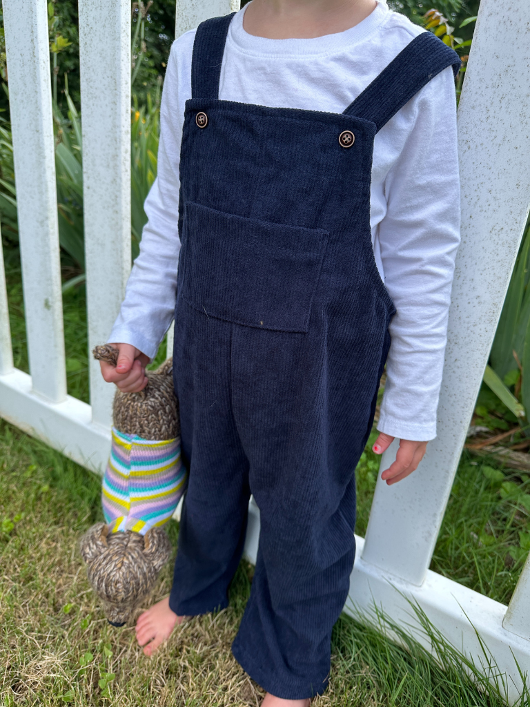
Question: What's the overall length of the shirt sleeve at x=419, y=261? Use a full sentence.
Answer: Taking its longest dimension, the shirt sleeve at x=419, y=261 measures about 34.2 cm.

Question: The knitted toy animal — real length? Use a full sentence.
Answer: The real-world length of the knitted toy animal comes to approximately 29.3 cm.

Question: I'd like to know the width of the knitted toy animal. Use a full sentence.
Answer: The width of the knitted toy animal is 8.5 cm.

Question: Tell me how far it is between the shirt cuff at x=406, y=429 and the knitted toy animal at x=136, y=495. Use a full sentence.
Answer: The real-world distance between the shirt cuff at x=406, y=429 and the knitted toy animal at x=136, y=495 is approximately 30.6 cm.

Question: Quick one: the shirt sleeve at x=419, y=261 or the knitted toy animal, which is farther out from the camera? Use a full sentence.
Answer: Of the knitted toy animal and the shirt sleeve at x=419, y=261, the one with the larger depth is the knitted toy animal.

